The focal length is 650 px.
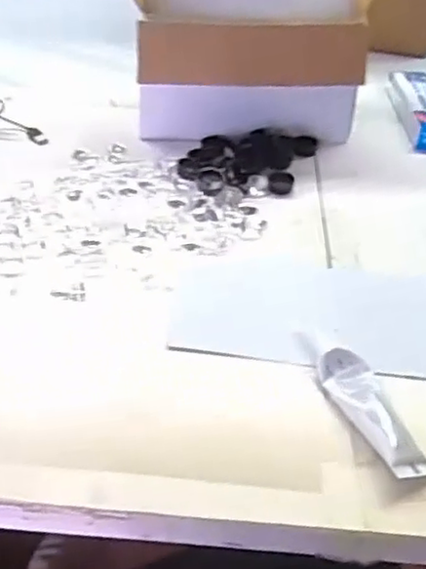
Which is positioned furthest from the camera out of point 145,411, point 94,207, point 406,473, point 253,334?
point 94,207

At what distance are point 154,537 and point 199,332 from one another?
6.44 inches

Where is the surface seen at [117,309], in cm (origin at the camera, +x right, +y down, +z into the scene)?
(-7.8, 2.1, 53.1)

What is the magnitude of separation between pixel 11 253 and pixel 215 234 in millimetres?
186

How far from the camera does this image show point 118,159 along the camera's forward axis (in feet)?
2.298

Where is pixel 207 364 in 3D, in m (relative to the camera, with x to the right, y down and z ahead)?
(-0.005, 0.061, 0.498)

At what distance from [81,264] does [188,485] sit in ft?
0.759

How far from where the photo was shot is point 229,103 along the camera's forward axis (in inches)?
29.02

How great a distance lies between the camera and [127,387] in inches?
18.77

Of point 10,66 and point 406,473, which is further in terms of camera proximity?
point 10,66

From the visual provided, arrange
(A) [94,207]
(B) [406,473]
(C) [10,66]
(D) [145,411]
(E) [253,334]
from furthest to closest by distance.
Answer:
1. (C) [10,66]
2. (A) [94,207]
3. (E) [253,334]
4. (D) [145,411]
5. (B) [406,473]

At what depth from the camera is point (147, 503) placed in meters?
0.408

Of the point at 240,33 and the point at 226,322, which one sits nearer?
the point at 226,322

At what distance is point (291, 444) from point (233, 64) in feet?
1.223

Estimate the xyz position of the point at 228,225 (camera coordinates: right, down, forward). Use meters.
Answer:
(0.014, -0.055, 0.614)

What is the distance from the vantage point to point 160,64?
64.7 cm

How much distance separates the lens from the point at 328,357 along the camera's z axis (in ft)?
1.576

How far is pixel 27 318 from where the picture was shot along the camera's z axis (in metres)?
0.519

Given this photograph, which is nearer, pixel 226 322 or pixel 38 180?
pixel 226 322

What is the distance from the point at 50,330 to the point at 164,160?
10.17 inches

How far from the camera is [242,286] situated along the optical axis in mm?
557

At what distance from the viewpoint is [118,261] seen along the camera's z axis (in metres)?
0.575

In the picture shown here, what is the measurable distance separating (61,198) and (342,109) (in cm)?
33.3
